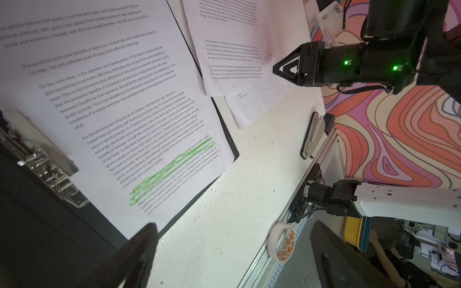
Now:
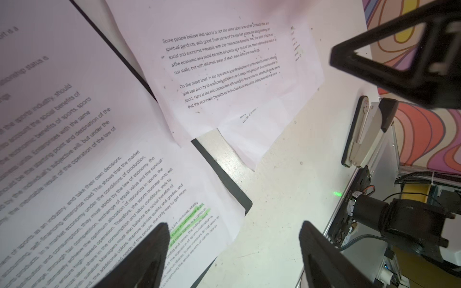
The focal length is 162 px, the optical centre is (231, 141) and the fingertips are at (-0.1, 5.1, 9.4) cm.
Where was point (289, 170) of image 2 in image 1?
[264, 143]
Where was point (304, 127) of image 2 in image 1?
[275, 117]
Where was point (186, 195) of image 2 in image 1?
[203, 128]
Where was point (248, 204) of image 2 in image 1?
[237, 154]
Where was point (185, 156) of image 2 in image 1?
[207, 104]
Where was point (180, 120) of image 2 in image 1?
[207, 83]
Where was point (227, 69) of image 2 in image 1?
[234, 65]
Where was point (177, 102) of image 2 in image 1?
[206, 73]
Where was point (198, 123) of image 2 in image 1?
[215, 88]
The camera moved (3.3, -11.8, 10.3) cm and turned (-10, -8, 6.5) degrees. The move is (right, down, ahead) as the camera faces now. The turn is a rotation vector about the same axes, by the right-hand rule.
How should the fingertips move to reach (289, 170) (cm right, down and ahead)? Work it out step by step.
In image 1: (264, 143)
Lens distortion: small
Corrected for the turn = (264, 143) rotated by (10, 8, -6.5) degrees = (287, 109)
Parallax in y = 109 - 170 = -61 px
Pixels from centre = 109 - 141 = -32 px
Depth = (focal length · move down - pixels from centre · move ahead) / parallax = (162 · (-11.8) - (-32) · 10.3) / (-61) = (-1911.6 - (-329.6)) / (-61) = -1582 / (-61) = 25.9 cm
Right of the camera ≈ 9.3 cm
Down from the camera ≈ 4.3 cm
Offset = (right, down, depth) - fingertips = (9.3, 4.3, 25.9) - (-0.1, 5.1, 9.4) = (9.4, -0.8, 16.5) cm
If I closed now, would that point be between the fingertips? no
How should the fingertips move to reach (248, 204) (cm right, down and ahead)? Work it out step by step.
In image 1: (237, 154)
Lens distortion: small
Corrected for the turn = (237, 154) rotated by (10, 8, -6.5) degrees = (260, 124)
Parallax in y = 124 - 204 = -80 px
Pixels from centre = 124 - 141 = -17 px
Depth = (focal length · move down - pixels from centre · move ahead) / parallax = (162 · (-11.8) - (-17) · 10.3) / (-80) = (-1911.6 - (-175.1)) / (-80) = -1736.5 / (-80) = 21.7 cm
Right of the camera ≈ 2.3 cm
Down from the camera ≈ 7.9 cm
Offset = (right, down, depth) - fingertips = (2.3, 7.9, 21.7) - (-0.1, 5.1, 9.4) = (2.4, 2.8, 12.3) cm
If I closed now, would that point be between the fingertips? no
